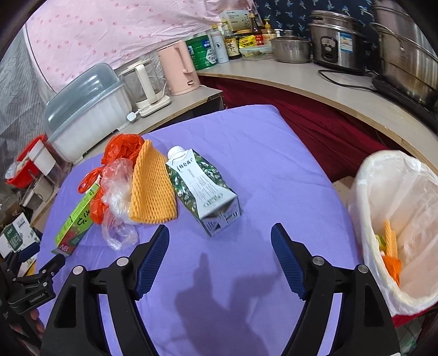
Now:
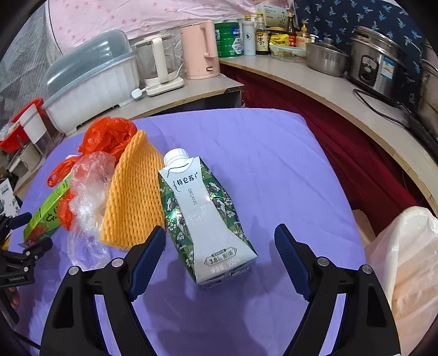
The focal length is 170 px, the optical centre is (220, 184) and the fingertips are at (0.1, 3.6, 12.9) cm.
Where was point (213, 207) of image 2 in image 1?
[206, 176]
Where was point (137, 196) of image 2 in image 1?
[152, 185]
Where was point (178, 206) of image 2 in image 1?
[183, 181]
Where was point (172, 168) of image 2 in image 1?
[174, 158]
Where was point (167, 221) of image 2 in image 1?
[177, 191]
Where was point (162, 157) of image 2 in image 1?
[166, 156]
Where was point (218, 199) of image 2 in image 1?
[209, 171]
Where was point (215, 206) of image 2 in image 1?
[207, 175]
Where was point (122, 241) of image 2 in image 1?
[146, 215]
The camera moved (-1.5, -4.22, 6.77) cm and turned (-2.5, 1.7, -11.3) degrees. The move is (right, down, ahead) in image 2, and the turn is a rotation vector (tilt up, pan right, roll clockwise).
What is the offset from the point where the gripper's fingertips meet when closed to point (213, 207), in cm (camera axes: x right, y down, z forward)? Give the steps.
Match in image 1: (206, 176)
Lens distortion: small
With the camera's turn undone = (206, 176) rotated by (2.5, -1.7, 11.3) degrees = (203, 165)
Shift in y = 165 − 207 = -42 px
Pixels from centre = 165 − 184 = -19 px
Depth = (focal length × move down − pixels from centre × move ahead) ÷ shift = (170 × (-4.22) − (-19) × 6.77) ÷ (-42) = (-717.4 − (-128.63)) ÷ (-42) = -588.77 ÷ (-42) = 14.0 cm
Right of the camera = (x − centre x) × depth ÷ focal length = (213 − 220) × 14.0 ÷ 170 = -0.6 cm
Down from the camera = (y − centre y) × depth ÷ focal length = (207 − 184) × 14.0 ÷ 170 = 1.9 cm
Offset = (right, down, depth) − fingertips = (-0.6, 1.9, 14.0) − (0.1, 3.6, 12.9) = (-0.7, -1.7, 1.1) cm
Between the fingers? maybe
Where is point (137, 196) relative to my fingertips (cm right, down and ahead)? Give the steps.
Match in image 1: (152, 185)
Lens distortion: too large to triangulate
Depth by eye ≈ 16.8 cm
Right of the camera ≈ -9.0 cm
Down from the camera ≈ 1.4 cm
Offset = (right, down, depth) − fingertips = (-9.0, 1.4, 16.8) − (0.1, 3.6, 12.9) = (-9.1, -2.2, 3.9) cm
Between the fingers? no
